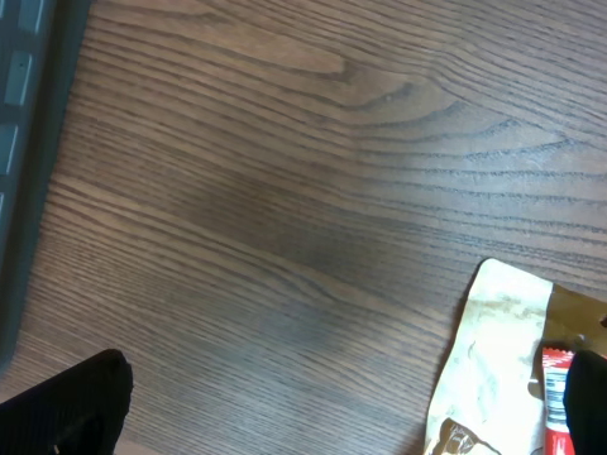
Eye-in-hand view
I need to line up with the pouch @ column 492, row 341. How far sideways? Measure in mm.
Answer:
90 mm right
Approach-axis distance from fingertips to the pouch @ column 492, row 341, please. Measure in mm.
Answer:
approximately 120 mm
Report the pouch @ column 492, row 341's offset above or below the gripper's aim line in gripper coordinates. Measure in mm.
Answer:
96 mm down
